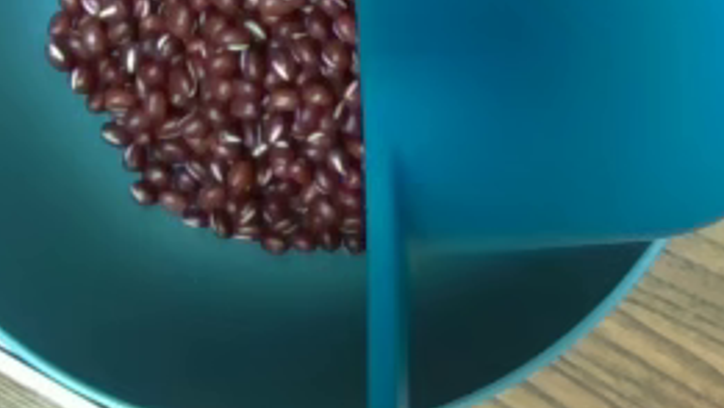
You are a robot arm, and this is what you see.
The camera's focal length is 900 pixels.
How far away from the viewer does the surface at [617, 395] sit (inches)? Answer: 10.5 in.
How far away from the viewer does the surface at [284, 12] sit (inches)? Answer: 7.8 in.
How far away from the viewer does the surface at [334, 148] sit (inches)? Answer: 8.2 in.
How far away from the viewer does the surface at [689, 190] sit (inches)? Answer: 3.4 in.
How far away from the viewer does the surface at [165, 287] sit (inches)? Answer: 8.1 in.
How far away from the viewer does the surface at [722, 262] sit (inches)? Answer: 10.1 in.
